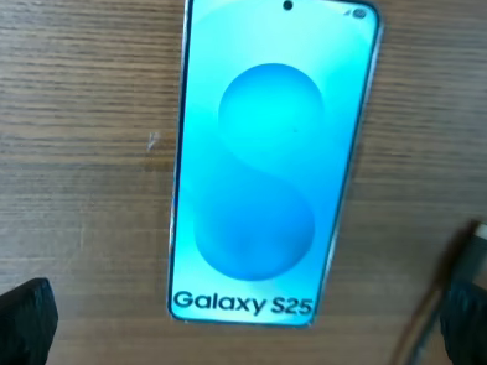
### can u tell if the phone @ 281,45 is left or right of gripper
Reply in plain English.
Relative to the end effector, the phone @ 281,45 falls on the right.

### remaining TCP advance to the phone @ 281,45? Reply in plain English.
The fingertips would draw level with the phone @ 281,45 after a forward move of 7.8 centimeters.

